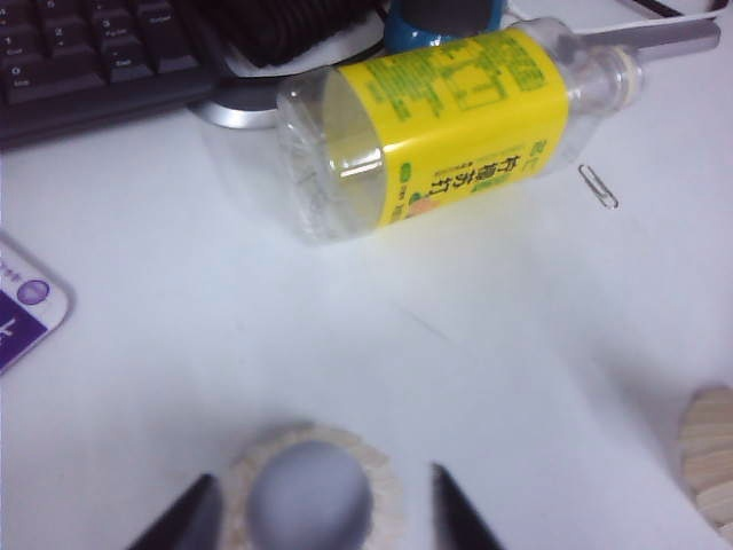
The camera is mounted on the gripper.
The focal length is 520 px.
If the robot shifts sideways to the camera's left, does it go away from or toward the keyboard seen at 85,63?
toward
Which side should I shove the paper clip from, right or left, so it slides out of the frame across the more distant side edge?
right
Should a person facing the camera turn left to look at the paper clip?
yes
